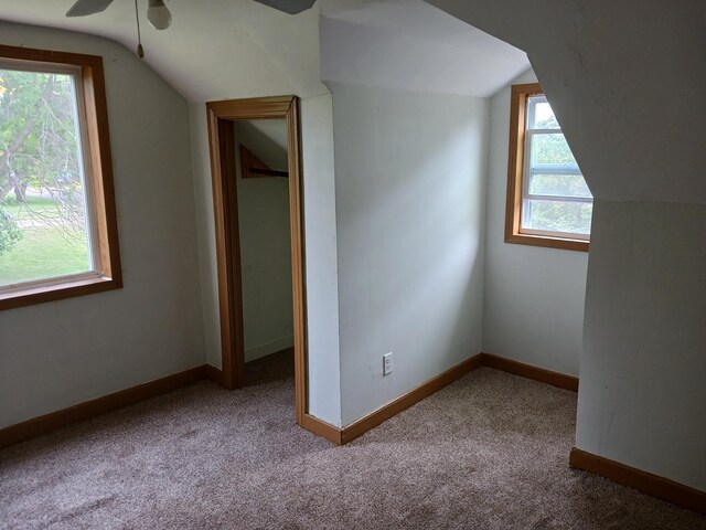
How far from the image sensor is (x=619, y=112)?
1.96 metres

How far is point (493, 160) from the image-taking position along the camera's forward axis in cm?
357

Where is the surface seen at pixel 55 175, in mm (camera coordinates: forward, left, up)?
(2961, 1583, 479)

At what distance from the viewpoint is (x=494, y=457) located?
270cm

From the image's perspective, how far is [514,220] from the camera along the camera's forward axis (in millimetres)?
3539

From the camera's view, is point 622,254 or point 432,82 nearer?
point 622,254

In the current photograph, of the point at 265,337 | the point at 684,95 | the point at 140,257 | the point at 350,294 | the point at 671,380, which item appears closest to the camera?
the point at 684,95

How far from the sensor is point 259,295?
3.95 meters

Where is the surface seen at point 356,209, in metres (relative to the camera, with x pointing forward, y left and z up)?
(2.72, -0.02, 0.27)

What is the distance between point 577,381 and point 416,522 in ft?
5.39

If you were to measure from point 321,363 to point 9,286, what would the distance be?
1.65 meters

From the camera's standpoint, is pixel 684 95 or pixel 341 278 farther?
pixel 341 278

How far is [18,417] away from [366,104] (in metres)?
2.39

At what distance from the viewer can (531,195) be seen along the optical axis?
348 cm

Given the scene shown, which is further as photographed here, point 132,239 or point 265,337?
point 265,337

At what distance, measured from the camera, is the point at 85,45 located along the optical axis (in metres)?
2.87

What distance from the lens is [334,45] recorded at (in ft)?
7.45

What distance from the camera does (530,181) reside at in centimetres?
348

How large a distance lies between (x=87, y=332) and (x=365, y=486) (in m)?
1.75

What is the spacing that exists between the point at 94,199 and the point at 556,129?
8.82ft

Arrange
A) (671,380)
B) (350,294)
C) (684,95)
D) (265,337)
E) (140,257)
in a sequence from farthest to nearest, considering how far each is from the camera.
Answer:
(265,337)
(140,257)
(350,294)
(671,380)
(684,95)

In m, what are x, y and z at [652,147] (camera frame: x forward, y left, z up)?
(2.01, -1.08, 0.42)

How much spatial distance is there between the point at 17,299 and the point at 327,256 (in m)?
1.58
